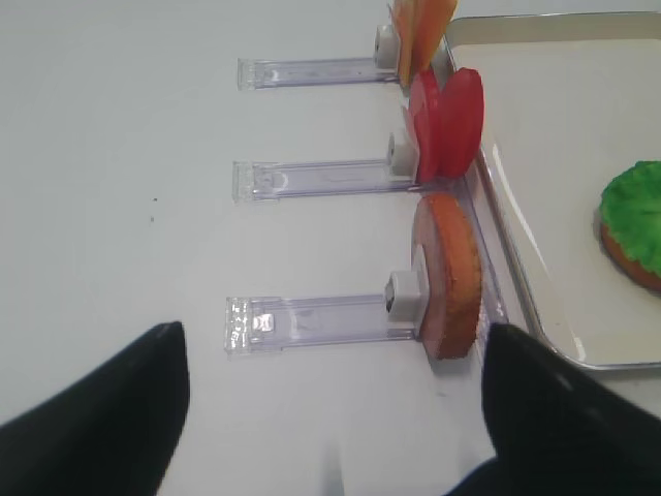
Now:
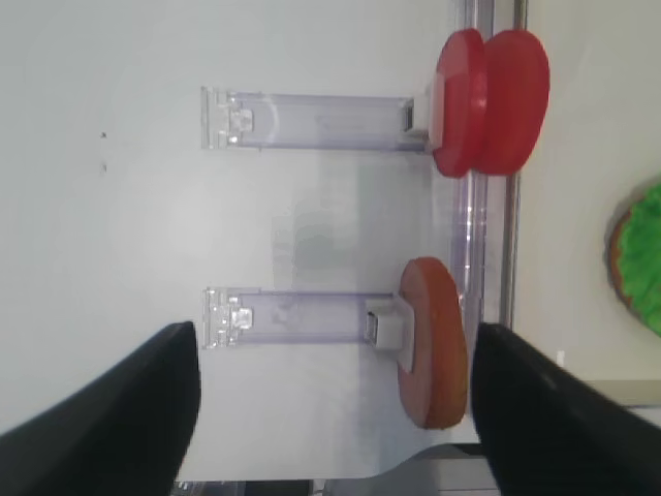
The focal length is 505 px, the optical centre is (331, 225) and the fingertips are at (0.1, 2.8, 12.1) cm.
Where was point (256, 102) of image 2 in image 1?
[273, 171]
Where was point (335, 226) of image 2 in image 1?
[341, 248]
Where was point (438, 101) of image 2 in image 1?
[410, 127]
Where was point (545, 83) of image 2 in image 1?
[481, 95]
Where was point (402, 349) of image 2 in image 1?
[419, 297]
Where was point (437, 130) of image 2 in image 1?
[412, 140]
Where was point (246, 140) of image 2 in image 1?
[266, 192]
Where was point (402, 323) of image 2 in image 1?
[416, 273]
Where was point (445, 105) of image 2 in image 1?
[415, 125]
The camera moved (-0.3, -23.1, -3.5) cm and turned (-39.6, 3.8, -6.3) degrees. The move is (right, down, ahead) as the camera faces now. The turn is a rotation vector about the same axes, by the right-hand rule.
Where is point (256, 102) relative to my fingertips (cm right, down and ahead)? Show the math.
Match in image 1: (273, 171)
Lens distortion: small
Without the rotation = (273, 171) rotated by (39.6, -3.8, 6.3) degrees = (239, -309)
Disparity in y = -309 - 102 = -411 px
Pixels from centre = -309 - 225 = -534 px
Depth = (focal length * move down - pixels from centre * move ahead) / disparity = (505 * (-23.1) - (-534) * (-3.5)) / (-411) = (-11665.5 - 1869) / (-411) = -13534.5 / (-411) = 32.9 cm
Right of the camera = (x - centre x) * depth / focal length = (256 - 331) * 32.9 / 505 = -4.9 cm
Down from the camera = (y - centre y) * depth / focal length = (102 - 225) * 32.9 / 505 = -8.0 cm
From the fingertips = (right, down, depth) - fingertips = (-4.9, -8.0, 32.9) - (0.1, 2.8, 12.1) = (-5.0, -10.8, 20.8) cm
Would closing now pinch that exact spot? no
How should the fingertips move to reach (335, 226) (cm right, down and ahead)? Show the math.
Match in image 1: (341, 248)
Lens distortion: small
Without the rotation = (341, 248) rotated by (39.6, -3.8, 6.3) degrees = (324, -156)
Disparity in y = -156 - 226 = -382 px
Pixels from centre = -156 - 225 = -381 px
Depth = (focal length * move down - pixels from centre * move ahead) / disparity = (505 * (-23.1) - (-381) * (-3.5)) / (-382) = (-11665.5 - 1333.5) / (-382) = -12999 / (-382) = 34.0 cm
Right of the camera = (x - centre x) * depth / focal length = (335 - 331) * 34.0 / 505 = 0.3 cm
Down from the camera = (y - centre y) * depth / focal length = (226 - 225) * 34.0 / 505 = 0.1 cm
From the fingertips = (right, down, depth) - fingertips = (0.3, 0.1, 34.0) - (0.1, 2.8, 12.1) = (0.2, -2.7, 21.9) cm
Would closing now pinch that exact spot? no
